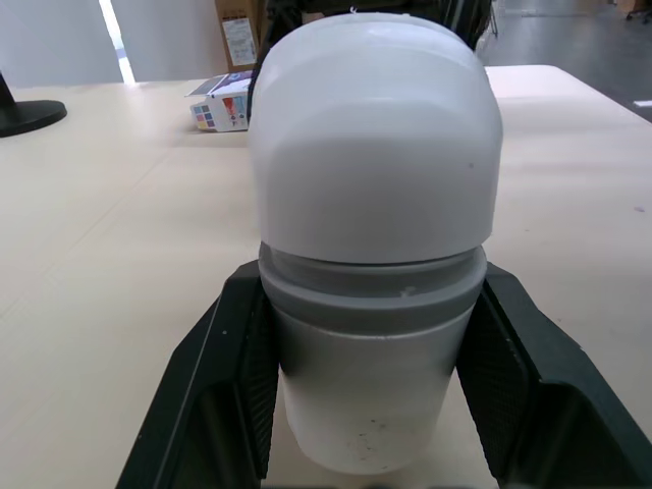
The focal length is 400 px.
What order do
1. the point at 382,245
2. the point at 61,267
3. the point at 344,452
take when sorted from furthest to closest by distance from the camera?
the point at 61,267
the point at 344,452
the point at 382,245

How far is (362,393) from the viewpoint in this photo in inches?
3.09

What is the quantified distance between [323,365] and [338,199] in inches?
1.26

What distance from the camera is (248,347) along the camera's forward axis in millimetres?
65

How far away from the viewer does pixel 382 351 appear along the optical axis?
6.9cm

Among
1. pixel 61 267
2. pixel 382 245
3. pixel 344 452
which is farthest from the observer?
pixel 61 267

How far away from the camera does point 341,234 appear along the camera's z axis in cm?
6.2

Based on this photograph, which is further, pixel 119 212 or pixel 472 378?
pixel 119 212

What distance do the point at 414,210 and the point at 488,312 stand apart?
0.084 ft

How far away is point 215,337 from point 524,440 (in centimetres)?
5.2

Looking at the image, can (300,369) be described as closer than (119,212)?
Yes

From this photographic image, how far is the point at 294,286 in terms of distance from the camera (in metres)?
0.069

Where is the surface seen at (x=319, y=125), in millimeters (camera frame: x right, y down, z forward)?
(-1, -18, 60)

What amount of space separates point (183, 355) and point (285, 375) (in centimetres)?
3.1

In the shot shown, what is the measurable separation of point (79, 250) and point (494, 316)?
291 millimetres

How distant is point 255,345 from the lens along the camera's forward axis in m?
0.068

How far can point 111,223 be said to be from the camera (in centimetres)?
30.6

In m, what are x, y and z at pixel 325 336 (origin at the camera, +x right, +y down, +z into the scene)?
(0.000, 0.016, 0.069)

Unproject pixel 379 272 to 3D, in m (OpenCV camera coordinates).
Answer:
(0.008, 0.004, 0.063)

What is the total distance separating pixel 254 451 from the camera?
0.228 feet

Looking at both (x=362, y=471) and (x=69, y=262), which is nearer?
(x=362, y=471)

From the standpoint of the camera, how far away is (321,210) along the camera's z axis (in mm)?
62
